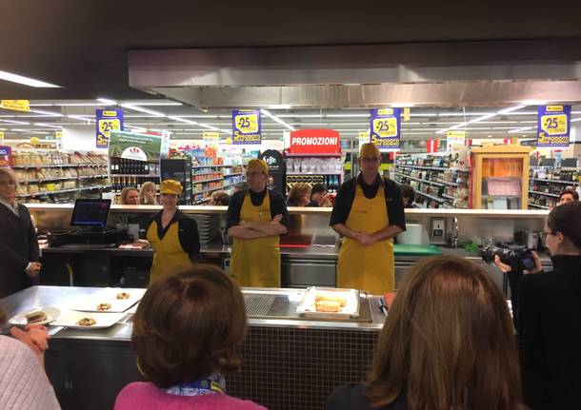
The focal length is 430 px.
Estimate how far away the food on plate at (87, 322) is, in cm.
218.8
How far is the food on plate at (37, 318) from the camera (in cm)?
221.7
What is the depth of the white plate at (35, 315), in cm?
226.6
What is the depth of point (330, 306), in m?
2.21
